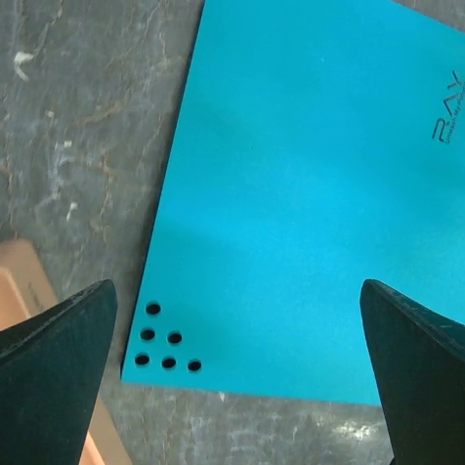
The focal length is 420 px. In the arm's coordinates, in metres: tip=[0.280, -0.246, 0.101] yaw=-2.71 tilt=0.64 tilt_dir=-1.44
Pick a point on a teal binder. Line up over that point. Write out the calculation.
Teal binder: at (390, 156)
Where the gripper would land: (205, 230)
Gap right in the image ≈ 0.109 m
Gap up in the image ≈ 0.036 m
Image right, in the arm's axes = (cos(yaw), sin(yaw)) = (cos(-2.71), sin(-2.71)) = (-0.908, -0.418)
Image up, in the arm's axes = (-sin(yaw), cos(yaw)) = (0.418, -0.908)
Move = gap right × image right + gap up × image up = 0.109 × (-0.908, -0.418) + 0.036 × (0.418, -0.908) = (-0.084, -0.078) m
Goal = tip + move = (0.280, -0.246) + (-0.084, -0.078) = (0.196, -0.324) m
Distance to move = √((-0.084)² + (-0.078)²) = 0.115 m
Lined up before the move (within 0.02 m)? 0.115 ≥ 0.02, so no
